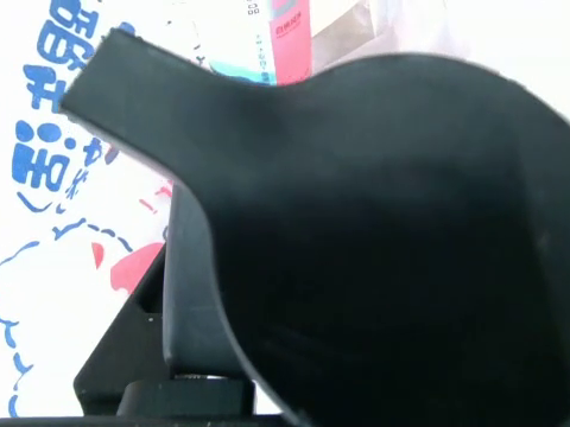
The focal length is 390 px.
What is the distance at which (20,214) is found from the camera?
0.570 feet

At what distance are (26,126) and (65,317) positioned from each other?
9.3 centimetres

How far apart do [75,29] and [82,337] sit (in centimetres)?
14.9

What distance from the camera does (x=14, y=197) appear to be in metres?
0.169

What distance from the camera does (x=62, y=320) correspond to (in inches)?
7.64

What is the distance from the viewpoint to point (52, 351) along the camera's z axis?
189mm

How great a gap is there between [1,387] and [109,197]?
98mm

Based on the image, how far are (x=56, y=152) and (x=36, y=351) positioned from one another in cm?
9.4

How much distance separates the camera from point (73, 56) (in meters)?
0.184

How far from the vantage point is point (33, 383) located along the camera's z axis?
0.181 metres

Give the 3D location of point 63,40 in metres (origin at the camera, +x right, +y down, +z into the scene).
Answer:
(-0.102, -0.080, 0.180)

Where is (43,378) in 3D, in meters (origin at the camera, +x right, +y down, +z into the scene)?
(-0.113, 0.078, 0.184)

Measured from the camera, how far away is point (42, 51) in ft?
0.569

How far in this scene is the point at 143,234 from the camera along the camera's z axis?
22.2 centimetres

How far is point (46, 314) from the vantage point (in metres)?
0.190

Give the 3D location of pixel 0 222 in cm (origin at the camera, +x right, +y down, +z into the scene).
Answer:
(-12.2, 0.4, 16.9)
